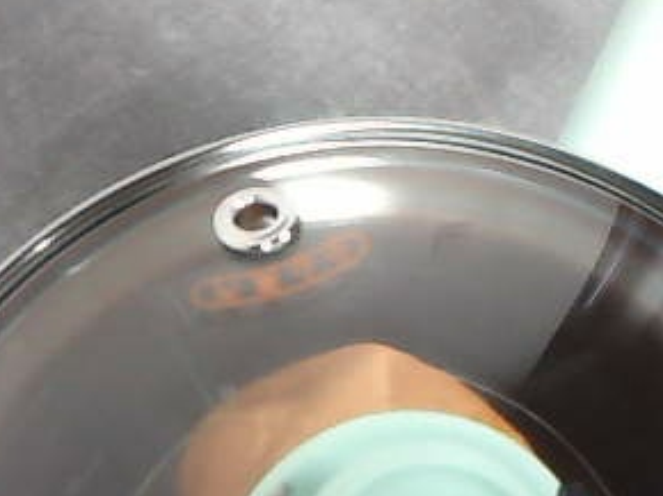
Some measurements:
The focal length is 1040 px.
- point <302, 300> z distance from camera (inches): 7
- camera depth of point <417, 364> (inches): 7
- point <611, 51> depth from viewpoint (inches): 9
